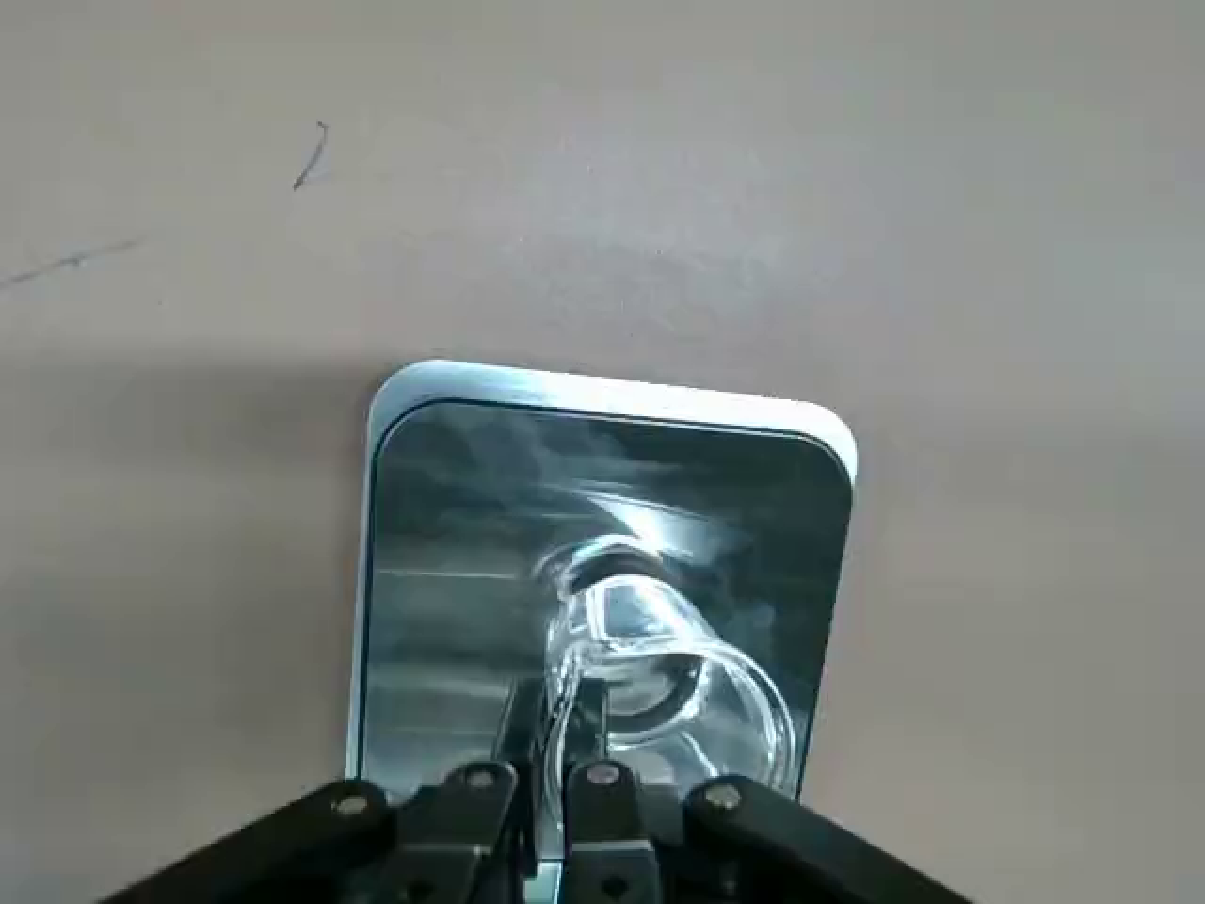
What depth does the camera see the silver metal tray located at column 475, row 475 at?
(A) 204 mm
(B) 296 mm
(A)

